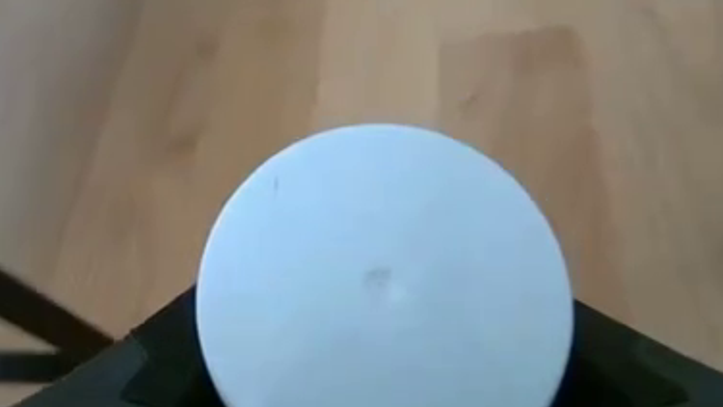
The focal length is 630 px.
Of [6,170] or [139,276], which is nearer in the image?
[139,276]

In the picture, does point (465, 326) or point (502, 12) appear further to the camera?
point (502, 12)

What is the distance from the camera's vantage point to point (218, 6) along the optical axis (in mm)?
282

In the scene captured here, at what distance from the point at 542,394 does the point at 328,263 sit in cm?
2.4

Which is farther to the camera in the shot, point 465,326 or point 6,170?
point 6,170

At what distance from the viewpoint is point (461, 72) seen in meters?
0.229

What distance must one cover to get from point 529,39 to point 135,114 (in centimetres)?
16.0

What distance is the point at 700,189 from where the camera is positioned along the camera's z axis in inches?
7.32

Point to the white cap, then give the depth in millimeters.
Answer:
(384, 296), 64 millimeters

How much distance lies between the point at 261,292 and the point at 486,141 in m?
0.158

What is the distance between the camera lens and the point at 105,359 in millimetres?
68

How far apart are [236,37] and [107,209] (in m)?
0.093

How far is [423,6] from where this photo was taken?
9.86 inches

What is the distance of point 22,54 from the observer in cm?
30.0

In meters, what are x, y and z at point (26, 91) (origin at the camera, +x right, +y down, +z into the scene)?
(-0.161, -0.054, 0.283)

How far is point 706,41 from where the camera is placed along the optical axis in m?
0.212

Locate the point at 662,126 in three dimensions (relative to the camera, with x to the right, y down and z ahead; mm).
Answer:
(92, -24, 199)

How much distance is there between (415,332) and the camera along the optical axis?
6.3 centimetres
